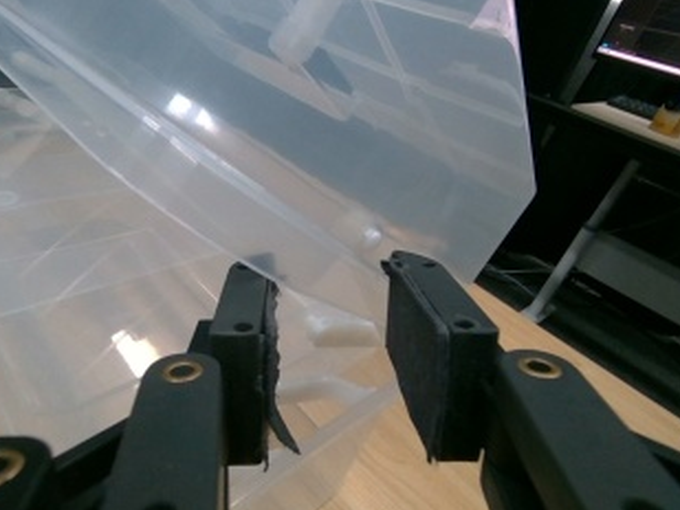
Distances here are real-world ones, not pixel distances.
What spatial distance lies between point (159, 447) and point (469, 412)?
48 mm

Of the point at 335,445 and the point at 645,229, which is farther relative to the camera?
the point at 645,229

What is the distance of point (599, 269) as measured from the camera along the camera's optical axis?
158.4cm

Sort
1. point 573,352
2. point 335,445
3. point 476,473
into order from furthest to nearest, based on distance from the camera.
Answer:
point 573,352 → point 476,473 → point 335,445

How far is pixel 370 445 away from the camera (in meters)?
0.303

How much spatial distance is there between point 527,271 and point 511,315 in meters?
1.615

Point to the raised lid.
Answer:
(269, 102)

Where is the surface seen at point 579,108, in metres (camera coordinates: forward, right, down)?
(1.139, 0.540, -0.332)

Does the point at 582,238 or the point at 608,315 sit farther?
the point at 608,315

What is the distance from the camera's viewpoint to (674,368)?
1719mm

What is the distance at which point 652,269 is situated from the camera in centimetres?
148.6

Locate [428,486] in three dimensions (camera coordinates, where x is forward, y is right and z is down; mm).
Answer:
(290, 52, 139)

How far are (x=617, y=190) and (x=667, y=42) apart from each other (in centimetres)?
38.6

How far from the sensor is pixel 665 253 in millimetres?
1664

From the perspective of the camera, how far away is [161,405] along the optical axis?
6.1cm

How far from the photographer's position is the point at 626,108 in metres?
1.277

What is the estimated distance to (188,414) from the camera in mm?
59

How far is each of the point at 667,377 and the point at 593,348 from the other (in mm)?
242
